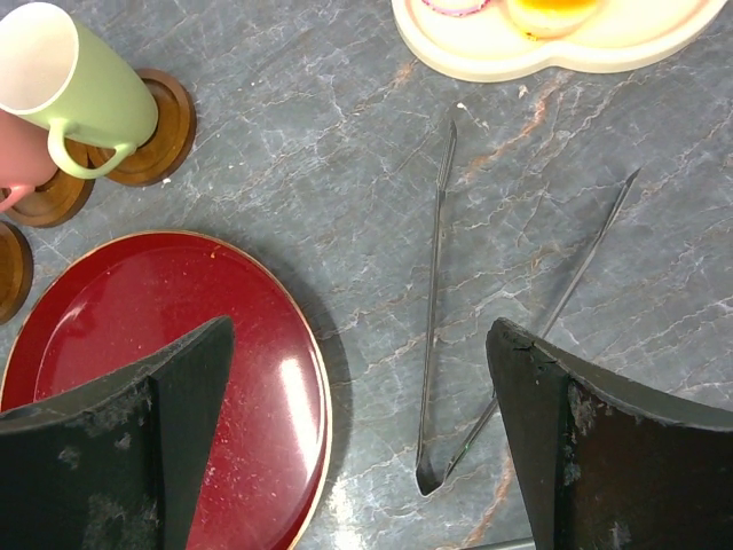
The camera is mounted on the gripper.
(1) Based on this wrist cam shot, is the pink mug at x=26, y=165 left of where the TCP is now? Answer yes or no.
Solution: Yes
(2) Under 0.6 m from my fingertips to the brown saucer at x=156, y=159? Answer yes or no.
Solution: Yes
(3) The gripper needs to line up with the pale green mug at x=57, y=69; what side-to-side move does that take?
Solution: It comes to 0.240 m left.
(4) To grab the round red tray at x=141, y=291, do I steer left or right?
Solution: I'm going with left.
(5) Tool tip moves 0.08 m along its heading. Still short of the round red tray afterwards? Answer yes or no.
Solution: Yes
